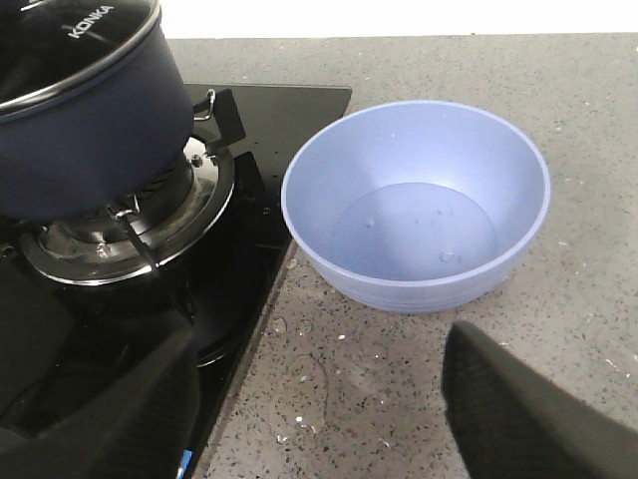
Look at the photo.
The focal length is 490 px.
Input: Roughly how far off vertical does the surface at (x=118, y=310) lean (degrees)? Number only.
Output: 88
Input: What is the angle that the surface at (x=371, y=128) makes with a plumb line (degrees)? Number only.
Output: 14
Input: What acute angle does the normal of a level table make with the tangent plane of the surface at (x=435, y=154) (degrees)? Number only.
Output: 22
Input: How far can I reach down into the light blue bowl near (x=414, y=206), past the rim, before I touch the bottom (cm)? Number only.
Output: 6.5
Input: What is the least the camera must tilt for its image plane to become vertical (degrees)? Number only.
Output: 49
